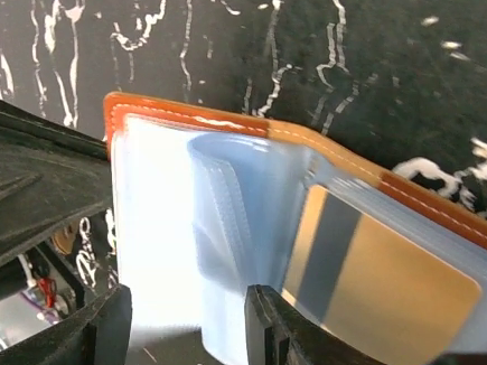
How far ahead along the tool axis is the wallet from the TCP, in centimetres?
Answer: 2.6 cm
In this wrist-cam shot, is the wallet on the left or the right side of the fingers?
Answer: right
